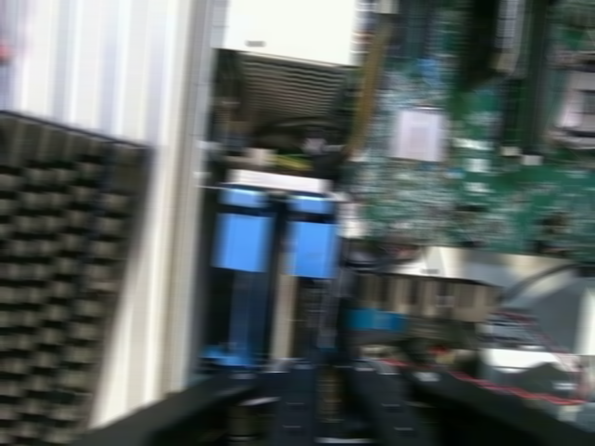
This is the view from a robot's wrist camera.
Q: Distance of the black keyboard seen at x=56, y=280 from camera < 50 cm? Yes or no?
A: Yes
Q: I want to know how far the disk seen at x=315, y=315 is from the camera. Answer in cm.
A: 18.4 cm
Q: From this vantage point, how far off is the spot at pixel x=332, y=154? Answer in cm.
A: 24.5 cm
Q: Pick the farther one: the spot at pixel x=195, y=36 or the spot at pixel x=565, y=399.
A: The spot at pixel x=565, y=399
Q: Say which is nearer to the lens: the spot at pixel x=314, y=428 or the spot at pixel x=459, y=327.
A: The spot at pixel x=314, y=428
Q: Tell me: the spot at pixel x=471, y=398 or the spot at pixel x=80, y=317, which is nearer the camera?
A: The spot at pixel x=471, y=398
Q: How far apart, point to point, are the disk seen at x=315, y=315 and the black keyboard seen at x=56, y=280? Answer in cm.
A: 22.5 cm
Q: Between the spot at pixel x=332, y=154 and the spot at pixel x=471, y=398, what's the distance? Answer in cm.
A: 17.9 cm
